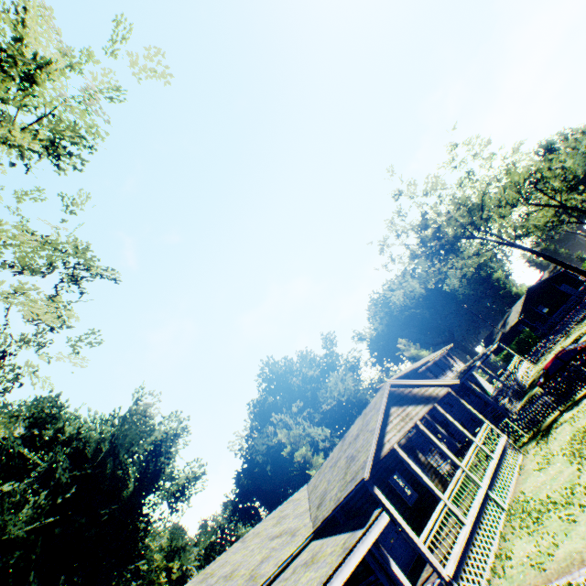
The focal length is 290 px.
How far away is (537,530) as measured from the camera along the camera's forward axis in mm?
9438

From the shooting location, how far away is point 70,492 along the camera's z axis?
106 ft

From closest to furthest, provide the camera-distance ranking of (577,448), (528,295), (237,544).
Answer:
(577,448), (237,544), (528,295)

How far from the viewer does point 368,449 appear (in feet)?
37.5

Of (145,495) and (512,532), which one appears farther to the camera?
(145,495)

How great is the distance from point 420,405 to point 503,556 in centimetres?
651

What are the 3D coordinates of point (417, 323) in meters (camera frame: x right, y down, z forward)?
(33.51, 8.22, 78.56)

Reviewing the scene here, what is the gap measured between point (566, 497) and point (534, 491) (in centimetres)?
262

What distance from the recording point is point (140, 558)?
36875mm

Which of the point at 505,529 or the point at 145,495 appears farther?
the point at 145,495

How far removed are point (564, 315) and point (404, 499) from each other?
5114cm

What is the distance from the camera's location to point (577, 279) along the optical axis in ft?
170

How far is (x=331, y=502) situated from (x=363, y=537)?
3.06 metres

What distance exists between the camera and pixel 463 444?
1709cm

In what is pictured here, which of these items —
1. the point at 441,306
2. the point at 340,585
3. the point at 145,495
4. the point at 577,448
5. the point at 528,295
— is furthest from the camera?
the point at 441,306

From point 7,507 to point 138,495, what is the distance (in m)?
11.3

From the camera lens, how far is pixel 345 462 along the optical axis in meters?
13.6

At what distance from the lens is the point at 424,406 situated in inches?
622

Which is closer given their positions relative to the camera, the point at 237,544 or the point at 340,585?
the point at 340,585

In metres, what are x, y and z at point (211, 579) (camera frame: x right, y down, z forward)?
(-3.64, 12.73, 13.03)

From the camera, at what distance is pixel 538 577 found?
781 centimetres

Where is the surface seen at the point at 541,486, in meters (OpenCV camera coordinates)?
(9.67, 7.53, 11.40)

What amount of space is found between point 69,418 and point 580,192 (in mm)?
116992
